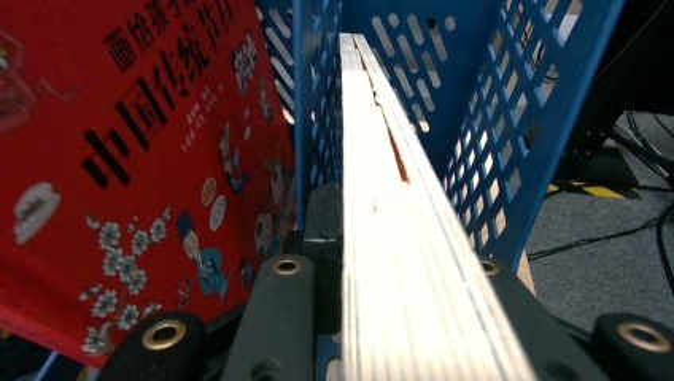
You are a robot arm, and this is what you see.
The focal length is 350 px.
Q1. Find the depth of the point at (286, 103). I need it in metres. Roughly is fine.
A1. That's 0.26 m.

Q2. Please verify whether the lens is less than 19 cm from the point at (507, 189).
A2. Yes

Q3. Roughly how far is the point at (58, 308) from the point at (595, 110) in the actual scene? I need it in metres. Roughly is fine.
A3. Close to 1.29 m.

